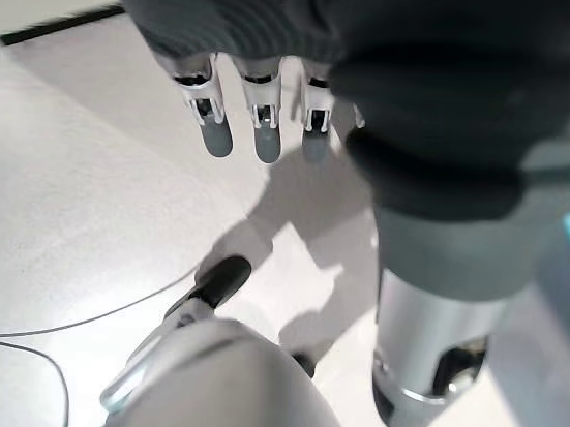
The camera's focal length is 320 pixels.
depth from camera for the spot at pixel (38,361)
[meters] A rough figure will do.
0.54 metres.
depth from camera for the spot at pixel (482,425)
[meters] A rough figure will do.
0.72 metres.
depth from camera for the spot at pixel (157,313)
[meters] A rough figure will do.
0.60 metres.
